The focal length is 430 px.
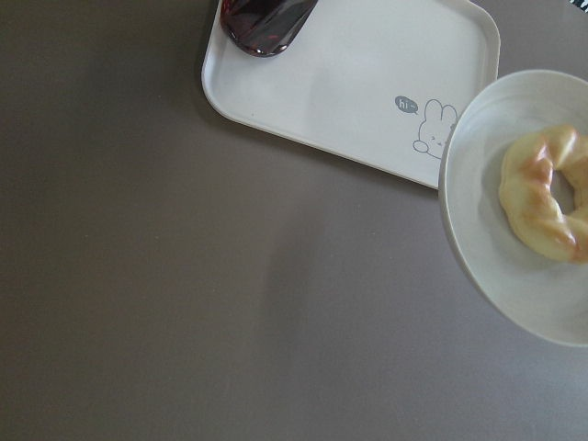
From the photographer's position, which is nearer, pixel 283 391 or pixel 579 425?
pixel 283 391

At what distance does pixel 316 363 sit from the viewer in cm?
36.6

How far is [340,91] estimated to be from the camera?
0.404 meters

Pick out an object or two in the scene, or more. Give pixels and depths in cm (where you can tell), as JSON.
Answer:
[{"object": "tray", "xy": [349, 83], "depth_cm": 41.0}, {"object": "donut", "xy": [547, 201]}]

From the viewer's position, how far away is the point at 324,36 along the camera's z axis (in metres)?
0.405

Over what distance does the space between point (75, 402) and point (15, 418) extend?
0.120 feet

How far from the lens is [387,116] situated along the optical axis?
16.61 inches

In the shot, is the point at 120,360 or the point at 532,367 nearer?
the point at 120,360

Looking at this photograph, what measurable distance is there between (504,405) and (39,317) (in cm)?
43.8

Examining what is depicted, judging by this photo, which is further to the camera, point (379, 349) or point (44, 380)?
point (379, 349)

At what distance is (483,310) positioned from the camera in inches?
17.48

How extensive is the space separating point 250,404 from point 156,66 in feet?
0.919

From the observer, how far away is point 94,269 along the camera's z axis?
308mm

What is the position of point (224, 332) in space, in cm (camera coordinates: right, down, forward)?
(-5.5, 8.7, 33.9)

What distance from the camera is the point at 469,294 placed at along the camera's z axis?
1.441ft

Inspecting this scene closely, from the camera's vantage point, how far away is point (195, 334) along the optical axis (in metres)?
0.330

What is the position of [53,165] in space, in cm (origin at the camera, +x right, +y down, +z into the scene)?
(-17.3, -4.1, 30.6)
